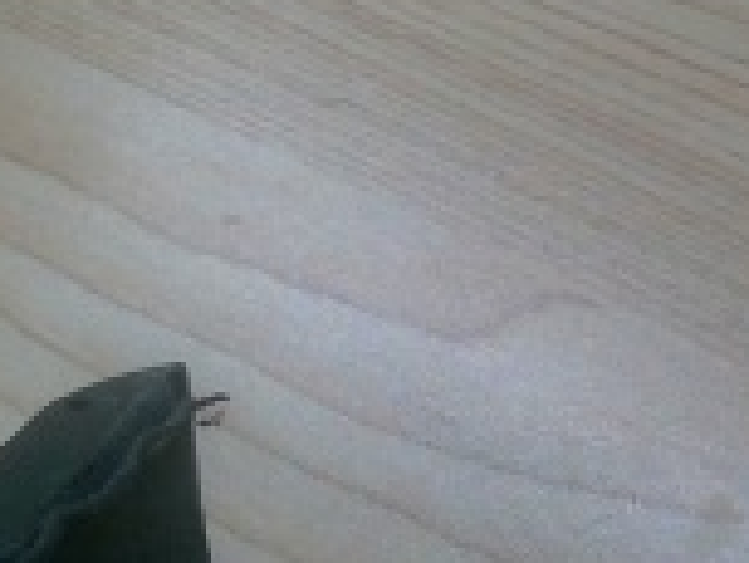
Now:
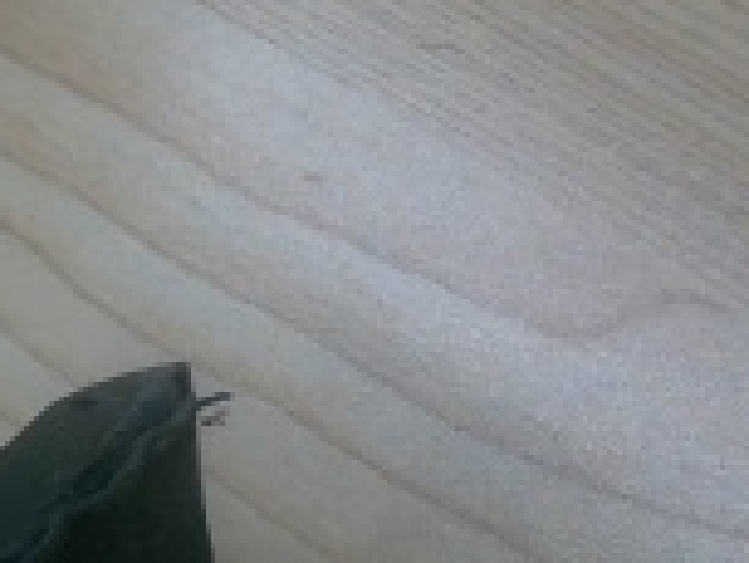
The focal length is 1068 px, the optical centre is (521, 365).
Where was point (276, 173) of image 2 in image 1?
[198, 219]
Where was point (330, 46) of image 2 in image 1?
[242, 108]
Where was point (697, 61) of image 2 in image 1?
[561, 98]
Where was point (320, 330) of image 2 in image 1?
[241, 349]
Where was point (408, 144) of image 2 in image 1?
[313, 186]
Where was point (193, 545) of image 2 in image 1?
on the gripper
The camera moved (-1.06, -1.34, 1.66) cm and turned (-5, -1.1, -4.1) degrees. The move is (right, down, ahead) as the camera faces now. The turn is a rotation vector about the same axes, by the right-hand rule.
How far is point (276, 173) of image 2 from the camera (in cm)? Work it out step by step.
Same point in image 1: (198, 219)
Lens distortion: small
With the camera's turn undone = (198, 219) rotated by (5, 1.1, 4.1) degrees = (230, 101)
Parallax in y = 101 - 173 = -72 px
Pixels from centre = 101 - 365 = -264 px
Depth = (focal length * move down - pixels from centre * move ahead) / parallax = (1068 * (-1.34) - (-264) * 1.66) / (-72) = (-1431.12 - (-438.24)) / (-72) = -992.88 / (-72) = 13.8 cm
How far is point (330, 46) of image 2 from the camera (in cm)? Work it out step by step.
Same point in image 1: (242, 108)
Lens distortion: small
With the camera's turn undone = (242, 108) rotated by (5, 1.1, 4.1) degrees = (280, -11)
Parallax in y = -11 - 46 = -57 px
Pixels from centre = -11 - 365 = -376 px
Depth = (focal length * move down - pixels from centre * move ahead) / parallax = (1068 * (-1.34) - (-376) * 1.66) / (-57) = (-1431.12 - (-624.16)) / (-57) = -806.96 / (-57) = 14.2 cm
